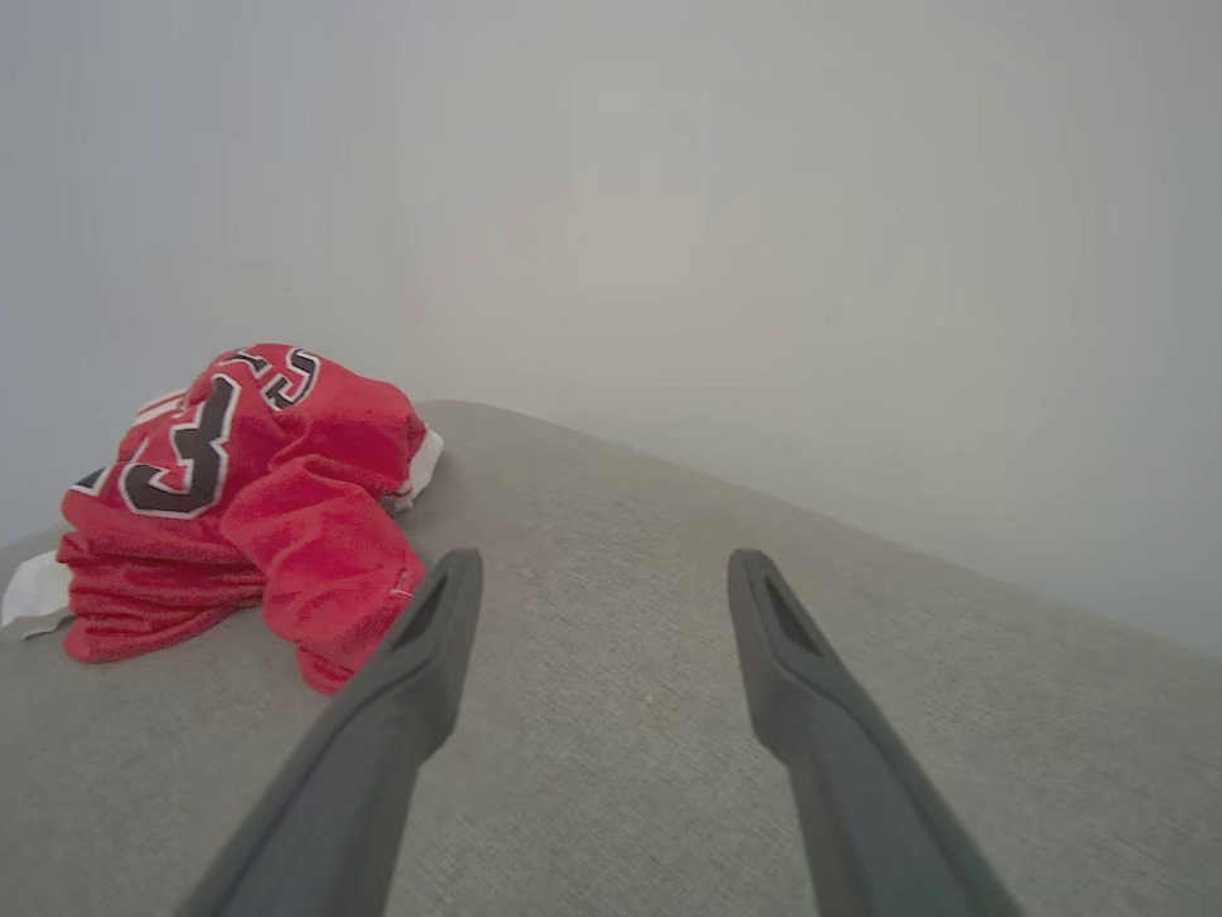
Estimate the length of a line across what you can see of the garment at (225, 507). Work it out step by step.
Actual size ≈ 14.6 cm
Edge pixels: (71, 488), (400, 530)
Size in pixels = √((400 - 71)² + (530 - 488)²) = 332 px
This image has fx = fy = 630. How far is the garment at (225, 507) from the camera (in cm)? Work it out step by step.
Depth = focal length × actual size / size in pixels = 630 × 14.6 / 332 = 27.7 cm
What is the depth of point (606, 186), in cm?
53.6
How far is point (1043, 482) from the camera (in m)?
0.394
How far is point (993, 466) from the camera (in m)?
0.411
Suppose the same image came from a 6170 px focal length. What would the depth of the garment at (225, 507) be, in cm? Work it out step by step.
Depth = focal length × actual size / size in pixels = 6170 × 14.6 / 332 = 271.3 cm
